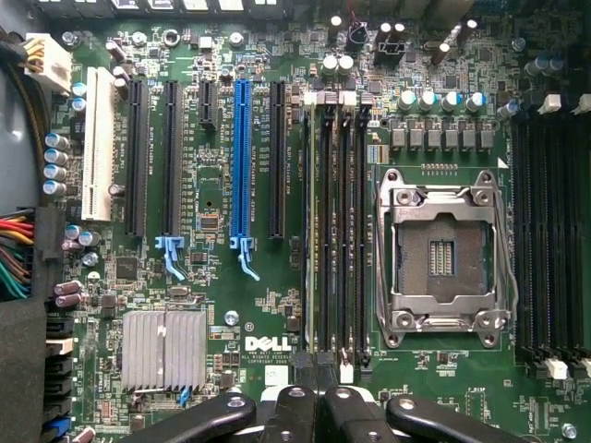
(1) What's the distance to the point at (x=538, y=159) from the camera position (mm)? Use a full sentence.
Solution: From the lens, the point at (x=538, y=159) is about 214 mm away.
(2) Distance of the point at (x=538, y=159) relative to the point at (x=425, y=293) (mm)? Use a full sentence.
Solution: In the real scene, the point at (x=425, y=293) and the point at (x=538, y=159) are separated by 106 mm, point to point.
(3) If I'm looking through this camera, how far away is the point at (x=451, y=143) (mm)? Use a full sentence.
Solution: Relative to the camera, the point at (x=451, y=143) sits at a depth of 211 mm.
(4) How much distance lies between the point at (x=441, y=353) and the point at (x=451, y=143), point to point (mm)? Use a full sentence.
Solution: Taking depth into account, the point at (x=441, y=353) and the point at (x=451, y=143) are 123 mm apart.
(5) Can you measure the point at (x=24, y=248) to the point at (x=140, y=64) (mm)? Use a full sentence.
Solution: Going straight from the point at (x=24, y=248) to the point at (x=140, y=64) covers 124 mm.
